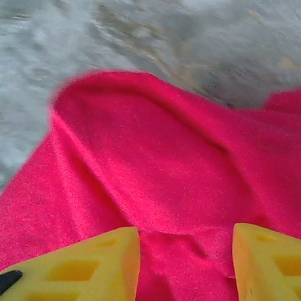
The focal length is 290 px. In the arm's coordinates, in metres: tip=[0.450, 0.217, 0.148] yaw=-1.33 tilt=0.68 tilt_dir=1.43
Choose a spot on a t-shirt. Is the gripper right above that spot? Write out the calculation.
T-shirt: at (241, 166)
Where the gripper would land: (276, 168)
Error right in the image ≈ -0.018 m
Error up in the image ≈ -0.001 m
Image right, in the arm's axes = (cos(yaw), sin(yaw)) = (cos(-1.33), sin(-1.33)) = (0.238, -0.971)
Image up, in the arm's axes = (-sin(yaw), cos(yaw)) = (0.971, 0.238)
Move = error right · image right + error up · image up = -0.018 · (0.238, -0.971) + (-0.001) · (0.971, 0.238) = (-0.005, 0.017) m
New position = tip + move = (0.450, 0.217) + (-0.005, 0.017) = (0.445, 0.234) m
Distance to move = √((-0.005)² + 0.017²) = 0.018 m
Lined up (within 0.02 m)? 0.018 < 0.02, so yes
